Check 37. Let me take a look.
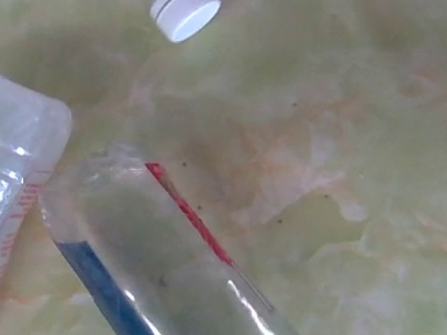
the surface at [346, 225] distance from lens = 25.6 cm
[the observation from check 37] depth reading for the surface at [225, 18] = 27.5 cm
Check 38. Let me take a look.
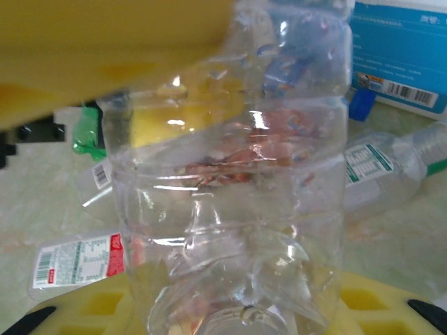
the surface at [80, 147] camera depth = 34.7 cm
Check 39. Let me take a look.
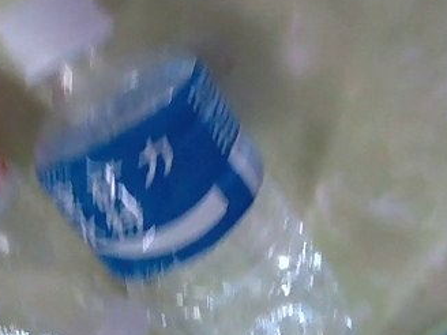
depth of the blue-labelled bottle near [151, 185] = 14.9 cm
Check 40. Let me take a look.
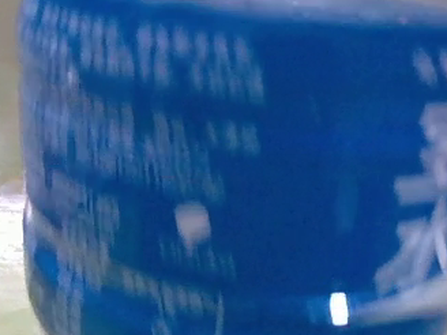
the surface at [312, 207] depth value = 8.2 cm
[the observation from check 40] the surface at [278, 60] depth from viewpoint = 8.1 cm
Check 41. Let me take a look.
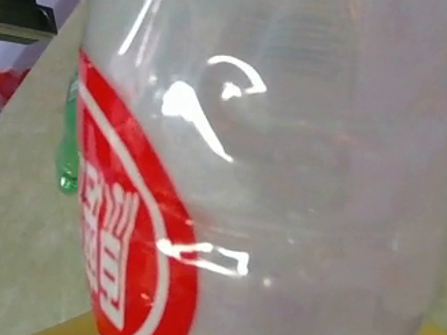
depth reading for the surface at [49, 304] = 42.9 cm
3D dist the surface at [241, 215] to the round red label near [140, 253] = 1.2 cm
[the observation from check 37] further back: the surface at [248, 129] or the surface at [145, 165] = The surface at [248, 129]
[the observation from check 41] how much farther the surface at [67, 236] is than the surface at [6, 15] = 31.8 cm
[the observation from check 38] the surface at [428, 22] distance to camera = 19.6 cm
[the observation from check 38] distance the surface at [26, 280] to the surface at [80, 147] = 17.5 cm
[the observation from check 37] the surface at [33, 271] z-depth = 25.7 cm
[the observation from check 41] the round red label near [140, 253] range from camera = 6.0 cm
